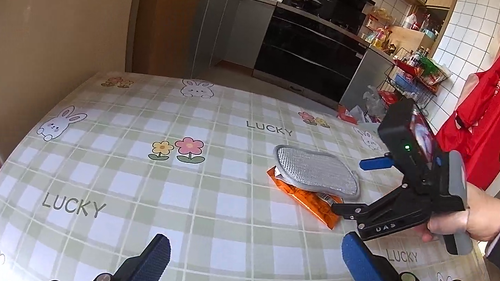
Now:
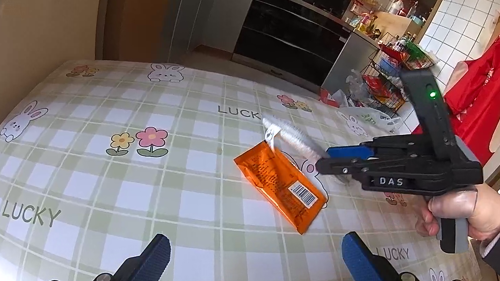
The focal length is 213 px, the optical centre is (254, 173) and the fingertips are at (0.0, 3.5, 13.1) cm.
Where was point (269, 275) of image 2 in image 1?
[292, 266]
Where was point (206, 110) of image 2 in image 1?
[236, 124]
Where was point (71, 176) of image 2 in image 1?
[115, 175]
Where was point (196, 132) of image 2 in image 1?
[228, 143]
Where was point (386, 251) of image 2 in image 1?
[396, 253]
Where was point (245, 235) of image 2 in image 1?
[272, 232]
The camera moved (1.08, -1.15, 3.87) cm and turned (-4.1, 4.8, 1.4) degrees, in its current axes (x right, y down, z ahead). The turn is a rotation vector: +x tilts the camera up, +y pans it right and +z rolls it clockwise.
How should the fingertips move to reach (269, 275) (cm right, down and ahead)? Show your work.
In image 1: (292, 266)
Lens distortion: small
With the camera's turn undone = (292, 266) rotated by (4.1, -4.8, -1.4) degrees = (275, 247)
Disparity in y = 247 - 275 = -28 px
Pixels from centre = 247 - 173 = 74 px
Depth = (focal length * move down - pixels from centre * move ahead) / disparity = (213 * (-1.15) - 74 * 3.87) / (-28) = (-244.95 - 286.38) / (-28) = -531.33 / (-28) = 19.0 cm
Right of the camera ~ 1.5 cm
Down from the camera ~ 10.0 cm
Offset = (right, down, depth) - fingertips = (1.5, 10.0, 19.0) - (0.0, 3.5, 13.1) = (1.5, 6.5, 5.9) cm
Between the fingers? no
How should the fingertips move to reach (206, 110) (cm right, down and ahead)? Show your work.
In image 1: (236, 124)
Lens distortion: too large to triangulate
Estimated depth ~ 31.6 cm
Right of the camera ~ -7.5 cm
Down from the camera ~ -9.7 cm
Offset = (right, down, depth) - fingertips = (-7.5, -9.7, 31.6) - (0.0, 3.5, 13.1) = (-7.5, -13.2, 18.5) cm
Between the fingers? no
